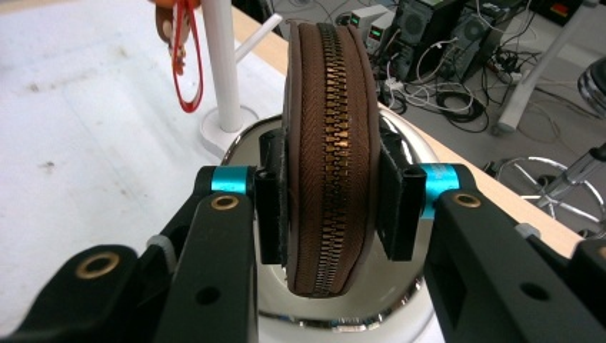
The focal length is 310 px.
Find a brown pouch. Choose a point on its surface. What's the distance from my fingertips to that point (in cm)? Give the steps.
Where the fingertips would meet: at (327, 189), depth ≈ 11.2 cm
Brown pouch: at (329, 143), depth ≈ 9.3 cm
Forward = object depth - fingertip depth = 9.3 - 11.2 = -1.9 cm
Right of the fingertips ≈ -0.1 cm
Down from the fingertips ≈ -1.5 cm
Total distance = √(forward² + right² + down²) = √((-1.9)² + (-0.1)² + (-1.5)²) = 2.4 cm
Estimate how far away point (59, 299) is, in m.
0.048
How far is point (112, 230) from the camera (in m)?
0.232
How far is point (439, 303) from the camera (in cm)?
7.6
